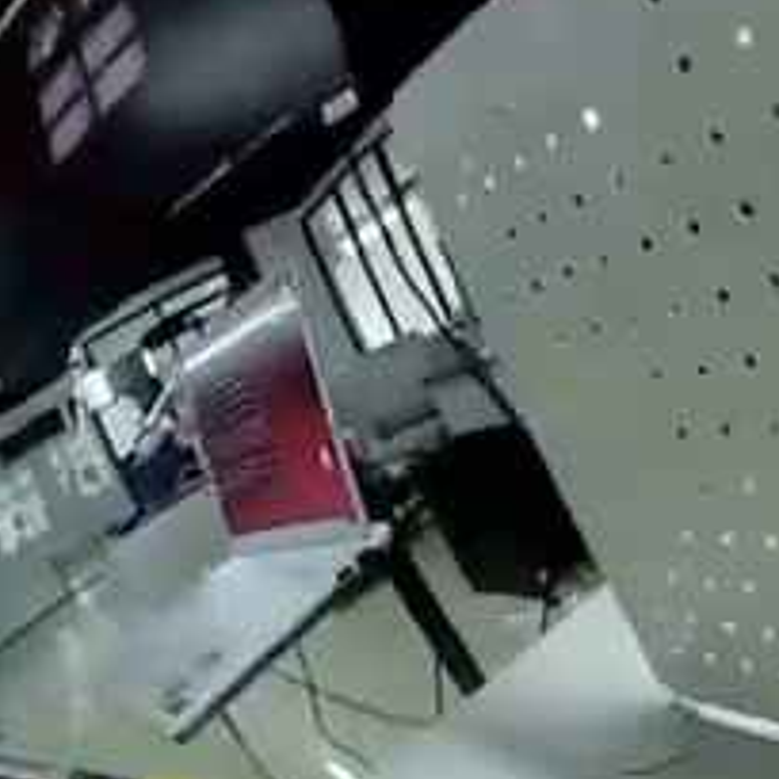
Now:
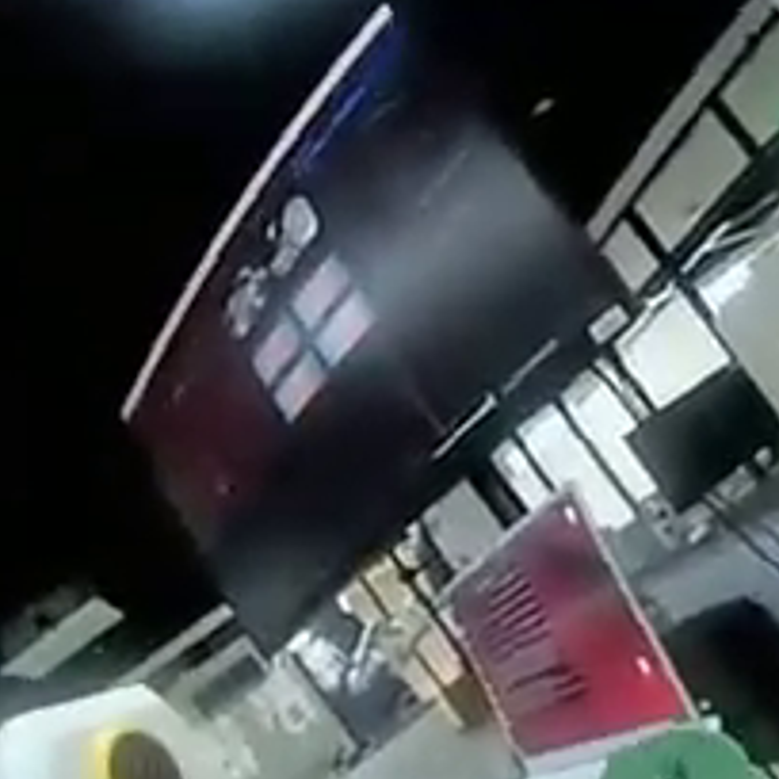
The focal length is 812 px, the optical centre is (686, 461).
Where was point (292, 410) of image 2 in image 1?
[59, 155]
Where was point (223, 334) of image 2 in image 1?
[21, 68]
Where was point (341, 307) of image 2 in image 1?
[121, 55]
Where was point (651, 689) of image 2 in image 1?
[328, 482]
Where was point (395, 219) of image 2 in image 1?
out of view
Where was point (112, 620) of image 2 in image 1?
out of view
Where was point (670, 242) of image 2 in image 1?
hidden
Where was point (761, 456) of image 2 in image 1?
hidden
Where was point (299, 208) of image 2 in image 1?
out of view
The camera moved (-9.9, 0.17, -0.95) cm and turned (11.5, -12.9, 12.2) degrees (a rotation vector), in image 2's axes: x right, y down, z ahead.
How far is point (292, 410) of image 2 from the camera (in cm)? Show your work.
In image 1: (59, 155)
Lens distortion: too large to triangulate
Estimated depth ≈ 70.0 cm
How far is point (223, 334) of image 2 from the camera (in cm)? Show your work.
In image 1: (21, 68)
Lens distortion: too large to triangulate
Estimated depth ≈ 71.0 cm
